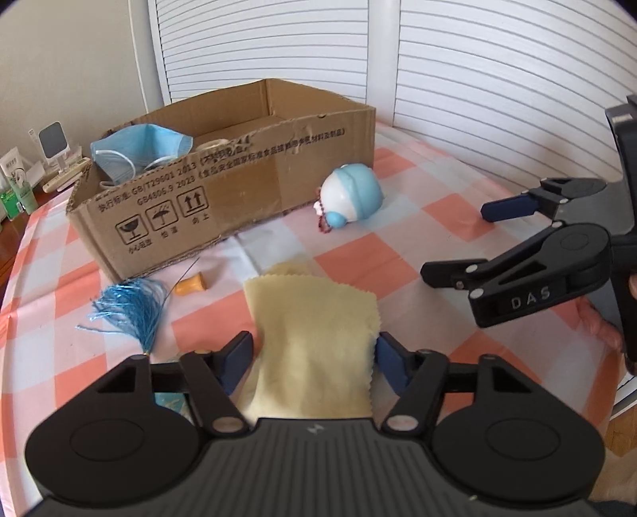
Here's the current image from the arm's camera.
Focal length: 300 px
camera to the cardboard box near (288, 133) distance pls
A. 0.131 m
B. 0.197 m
B
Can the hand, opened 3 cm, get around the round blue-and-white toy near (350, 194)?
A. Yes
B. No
B
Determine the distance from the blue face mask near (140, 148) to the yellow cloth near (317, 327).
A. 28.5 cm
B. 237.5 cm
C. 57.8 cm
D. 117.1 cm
A
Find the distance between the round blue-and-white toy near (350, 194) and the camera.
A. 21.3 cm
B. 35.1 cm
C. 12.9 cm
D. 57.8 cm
A
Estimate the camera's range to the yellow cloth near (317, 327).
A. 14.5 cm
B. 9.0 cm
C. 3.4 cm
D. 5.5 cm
A
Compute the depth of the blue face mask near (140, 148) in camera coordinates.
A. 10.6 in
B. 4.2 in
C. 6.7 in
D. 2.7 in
A
